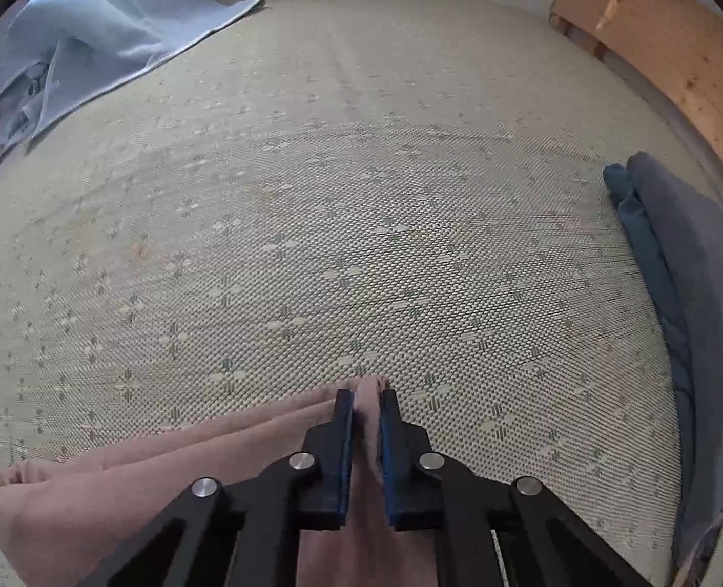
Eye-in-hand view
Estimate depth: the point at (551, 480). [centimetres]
12.2 centimetres
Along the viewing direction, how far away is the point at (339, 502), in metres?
0.058 metres
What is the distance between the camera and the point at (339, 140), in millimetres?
221 millimetres
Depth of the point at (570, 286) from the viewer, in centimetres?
17.5 centimetres
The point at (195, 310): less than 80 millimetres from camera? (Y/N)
N
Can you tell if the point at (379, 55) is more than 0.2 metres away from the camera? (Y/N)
Y
